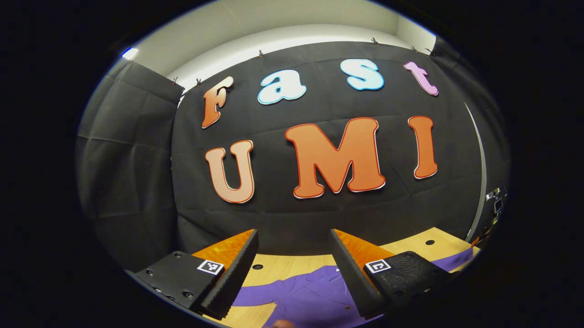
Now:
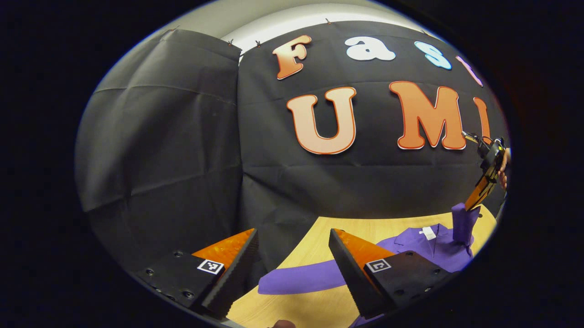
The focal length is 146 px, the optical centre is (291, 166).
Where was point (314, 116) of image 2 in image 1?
[223, 168]
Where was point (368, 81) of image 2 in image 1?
[268, 130]
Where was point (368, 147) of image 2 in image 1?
[266, 197]
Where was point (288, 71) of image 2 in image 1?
[209, 120]
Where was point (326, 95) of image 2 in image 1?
[231, 149]
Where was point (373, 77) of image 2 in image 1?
[274, 124]
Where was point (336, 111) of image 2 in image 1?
[238, 165]
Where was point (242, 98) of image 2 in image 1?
[175, 145]
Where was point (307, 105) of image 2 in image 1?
[218, 158]
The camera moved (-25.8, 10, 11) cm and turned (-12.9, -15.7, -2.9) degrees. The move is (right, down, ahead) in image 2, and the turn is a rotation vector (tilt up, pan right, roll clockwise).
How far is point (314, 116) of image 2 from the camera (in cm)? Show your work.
In image 1: (223, 168)
Lens distortion: too large to triangulate
Depth by eye ≈ 64.8 cm
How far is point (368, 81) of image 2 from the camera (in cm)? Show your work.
In image 1: (268, 130)
Lens distortion: too large to triangulate
Depth by eye ≈ 47.0 cm
